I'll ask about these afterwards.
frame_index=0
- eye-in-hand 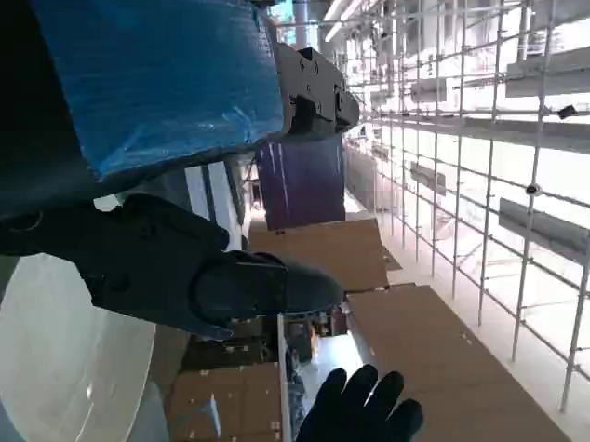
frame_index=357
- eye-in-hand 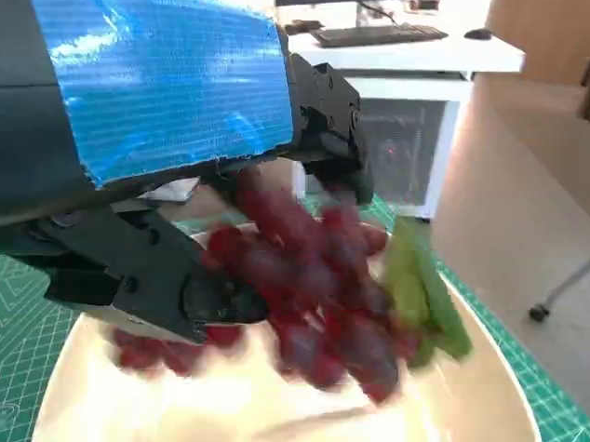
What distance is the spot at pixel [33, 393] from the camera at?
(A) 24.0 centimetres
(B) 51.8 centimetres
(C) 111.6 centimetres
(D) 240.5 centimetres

A

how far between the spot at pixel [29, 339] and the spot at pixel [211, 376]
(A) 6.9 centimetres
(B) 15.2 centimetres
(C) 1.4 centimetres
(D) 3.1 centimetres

B

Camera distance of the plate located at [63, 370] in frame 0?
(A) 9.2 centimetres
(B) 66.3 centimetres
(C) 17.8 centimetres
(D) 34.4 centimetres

D

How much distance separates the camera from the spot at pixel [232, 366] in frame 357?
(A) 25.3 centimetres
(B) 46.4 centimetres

A

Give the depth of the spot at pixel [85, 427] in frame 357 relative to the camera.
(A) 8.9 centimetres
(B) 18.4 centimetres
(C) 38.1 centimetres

B

